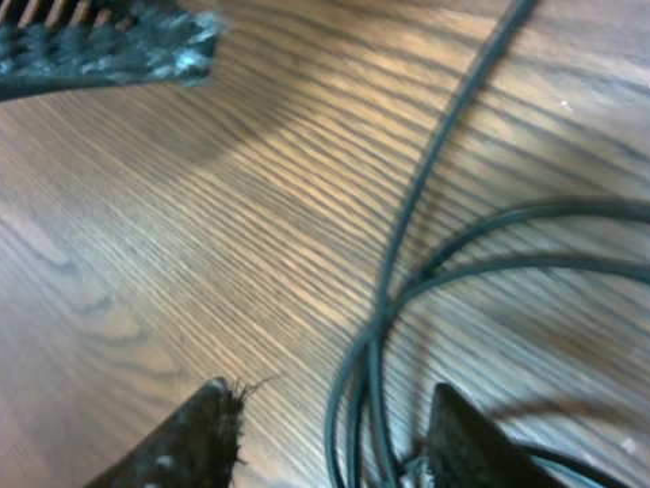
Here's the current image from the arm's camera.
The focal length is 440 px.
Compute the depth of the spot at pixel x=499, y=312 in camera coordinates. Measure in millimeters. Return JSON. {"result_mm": 123}
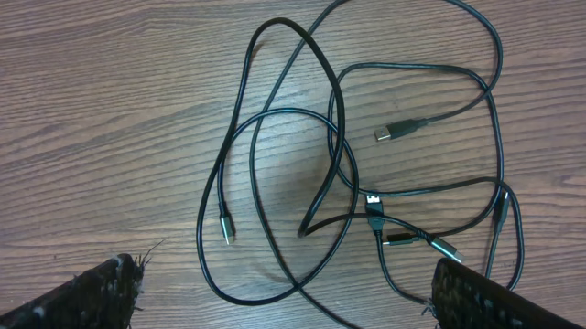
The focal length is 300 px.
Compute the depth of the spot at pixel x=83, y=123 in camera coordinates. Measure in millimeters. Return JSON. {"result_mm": 307}
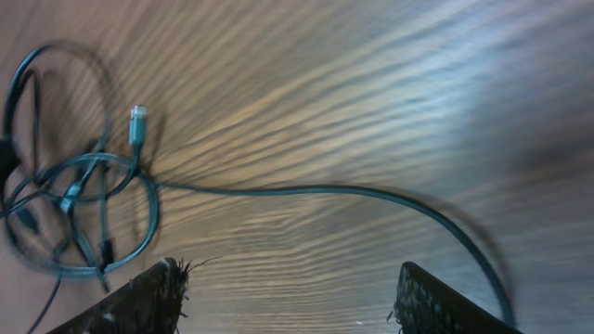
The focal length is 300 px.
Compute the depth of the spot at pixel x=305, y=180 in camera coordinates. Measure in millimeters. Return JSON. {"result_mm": 174}
